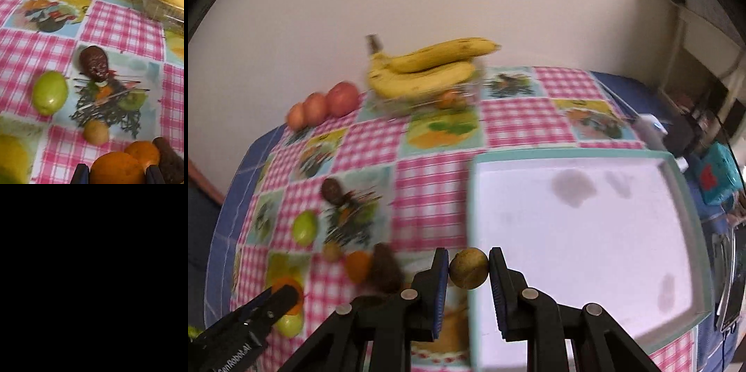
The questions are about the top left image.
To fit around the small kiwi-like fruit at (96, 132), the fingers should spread 0.026 m.
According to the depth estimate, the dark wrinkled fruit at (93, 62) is 0.225 m from the camera.
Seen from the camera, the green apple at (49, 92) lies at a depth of 0.191 m.
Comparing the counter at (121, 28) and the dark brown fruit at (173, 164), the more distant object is the counter.
